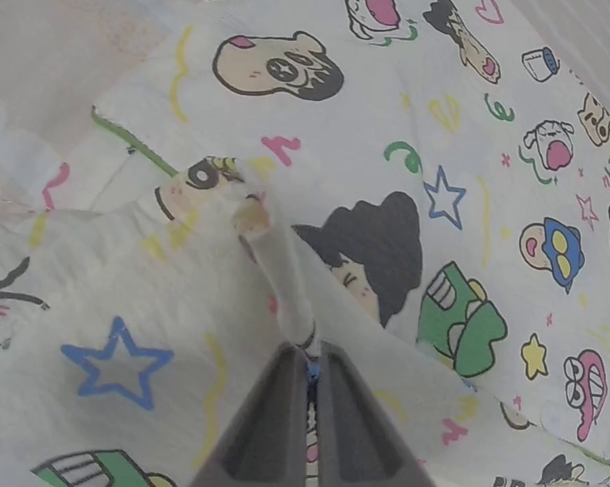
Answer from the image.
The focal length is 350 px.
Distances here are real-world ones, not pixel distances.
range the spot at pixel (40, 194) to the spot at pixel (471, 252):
16.2 cm
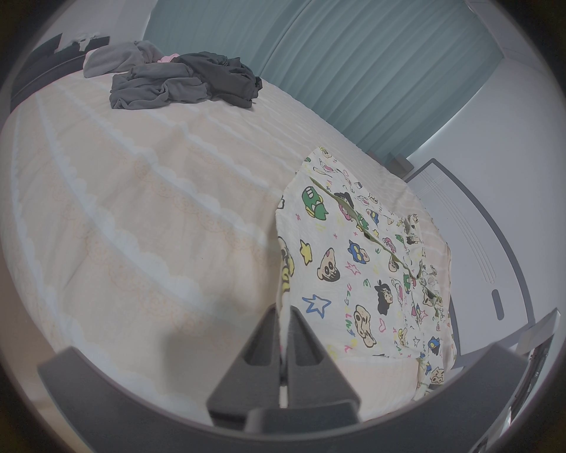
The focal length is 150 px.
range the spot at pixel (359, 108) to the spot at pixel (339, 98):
21.1 cm
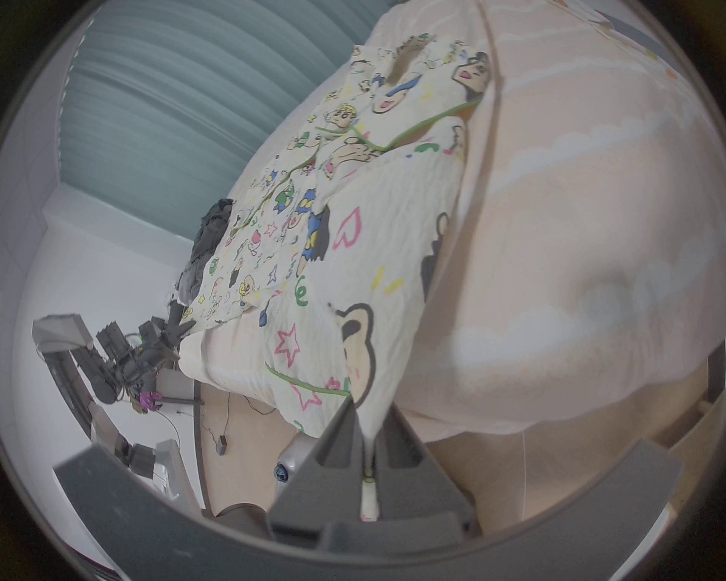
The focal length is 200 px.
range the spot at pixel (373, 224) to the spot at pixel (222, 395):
197.8 cm
